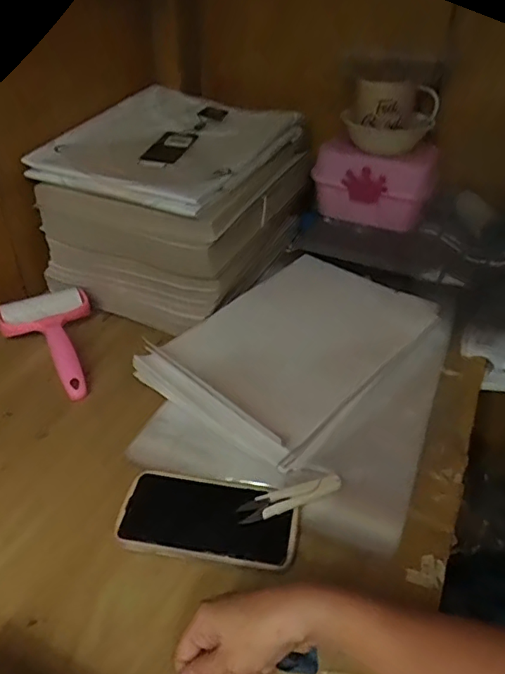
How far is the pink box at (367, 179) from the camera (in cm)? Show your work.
Opposite edges: (312, 178), (434, 178)
Real span ≈ 18.4 cm
Span in pixels = 434 - 312 = 122 px
Focal length ≈ 540 px
Distance = focal length * real span / span in pixels = 540 * 18.4 / 122 = 81.4 cm
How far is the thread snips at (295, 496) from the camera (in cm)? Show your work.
Opposite edges: (237, 513), (340, 479)
Real span ≈ 10.2 cm
Span in pixels = sqrt((340 - 237)^2 + (513 - 479)^2) = 108 px
Distance = focal length * real span / span in pixels = 540 * 10.2 / 108 = 51.0 cm
